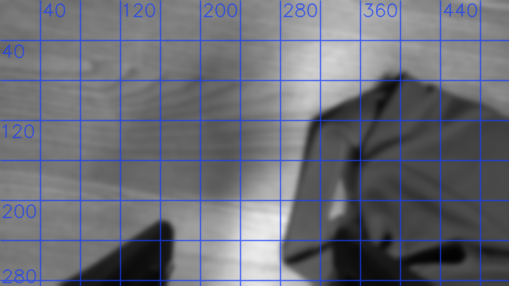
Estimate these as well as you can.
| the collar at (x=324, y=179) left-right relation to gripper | right |
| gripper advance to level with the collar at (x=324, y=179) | 14 centimeters |
